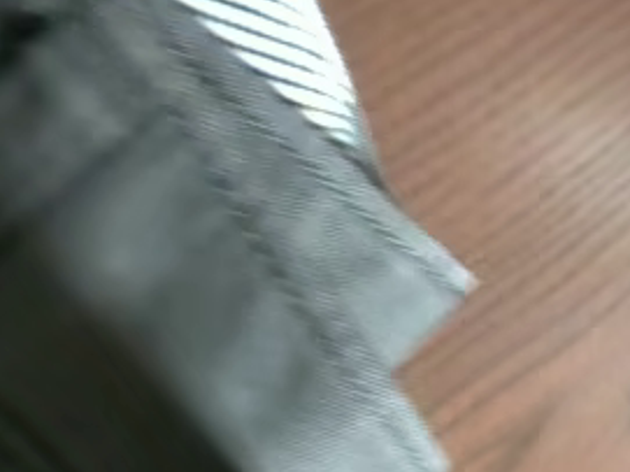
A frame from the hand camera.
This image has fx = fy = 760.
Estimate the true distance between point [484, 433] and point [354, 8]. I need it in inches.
4.4

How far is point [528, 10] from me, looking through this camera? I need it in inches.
6.4

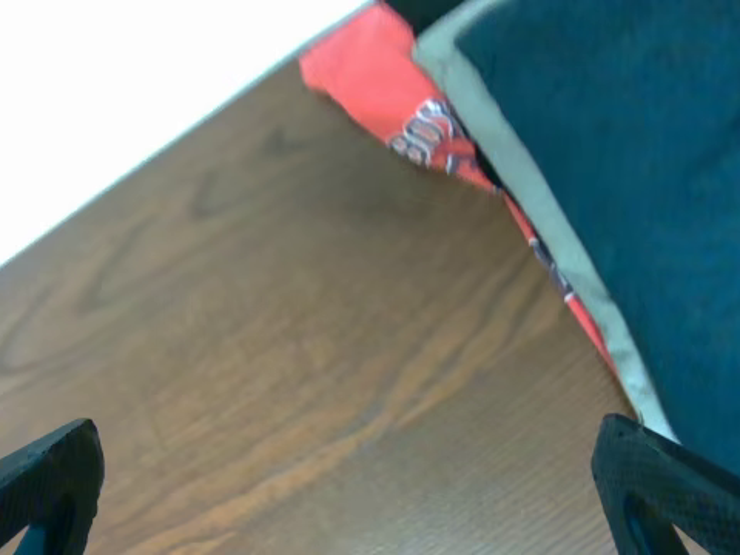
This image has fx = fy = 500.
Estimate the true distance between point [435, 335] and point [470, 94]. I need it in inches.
7.2

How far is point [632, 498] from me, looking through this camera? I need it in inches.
3.3

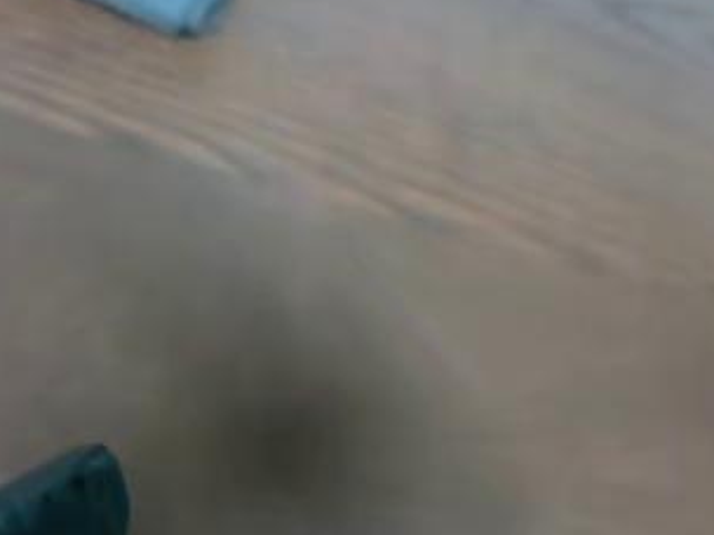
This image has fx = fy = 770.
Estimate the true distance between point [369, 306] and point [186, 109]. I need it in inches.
5.1

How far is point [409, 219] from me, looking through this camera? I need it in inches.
14.2

